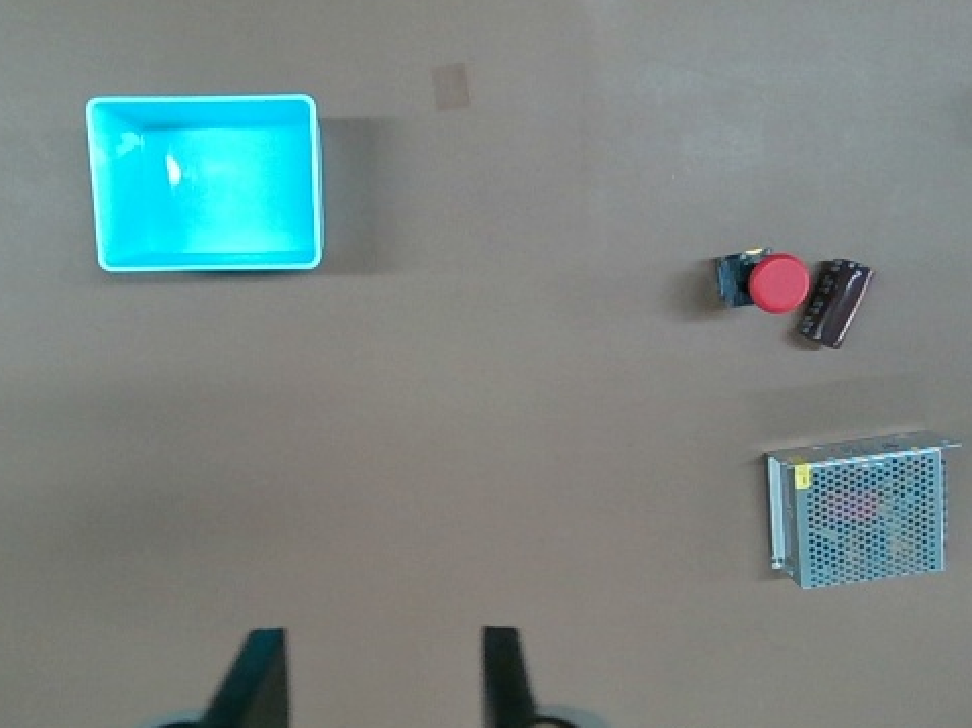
**Estimate depth: the red button at (779, 282). Use metres.**
0.51

**What's the red button at (779, 282)'s width, in metres?**
0.04

